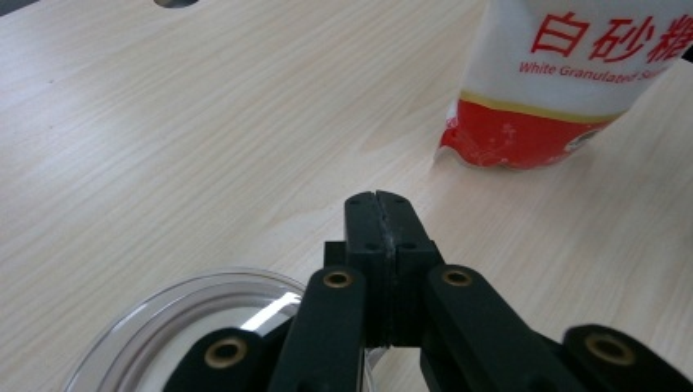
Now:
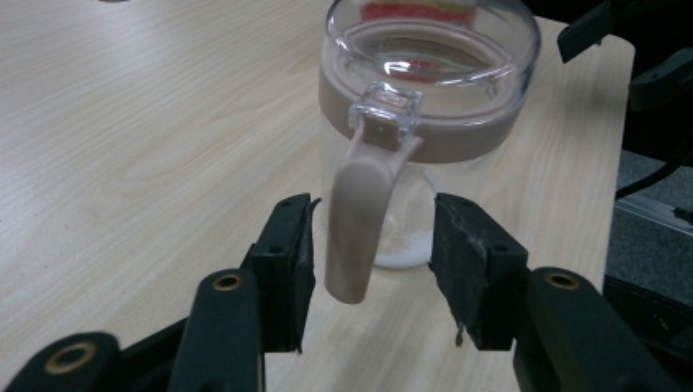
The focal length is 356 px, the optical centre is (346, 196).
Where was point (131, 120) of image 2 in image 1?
[187, 214]
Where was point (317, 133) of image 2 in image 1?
hidden
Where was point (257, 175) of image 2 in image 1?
hidden
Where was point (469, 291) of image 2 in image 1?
on the gripper
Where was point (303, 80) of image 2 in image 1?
[379, 164]
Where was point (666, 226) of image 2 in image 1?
out of view
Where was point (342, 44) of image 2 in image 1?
moved
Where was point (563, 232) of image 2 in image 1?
out of view
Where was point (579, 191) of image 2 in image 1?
out of view
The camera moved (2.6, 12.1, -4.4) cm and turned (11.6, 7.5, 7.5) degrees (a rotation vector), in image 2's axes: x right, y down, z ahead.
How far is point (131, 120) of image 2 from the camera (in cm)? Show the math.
Match in image 1: (187, 214)
Lens distortion: small
With the camera's turn undone = (187, 214) rotated by (-11.6, -7.5, -7.5) degrees = (129, 319)
Parallax in y = 319 - 120 = 199 px
Pixels from centre = 319 - 196 = 123 px
Depth = (focal length * move down - pixels from centre * move ahead) / parallax = (356 * 12.1 - 123 * (-4.4)) / 199 = (4307.6 - (-541.2)) / 199 = 4848.8 / 199 = 24.4 cm
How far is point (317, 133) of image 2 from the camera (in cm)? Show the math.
Match in image 1: hidden, so can't triangulate
Depth by eye: about 24.6 cm
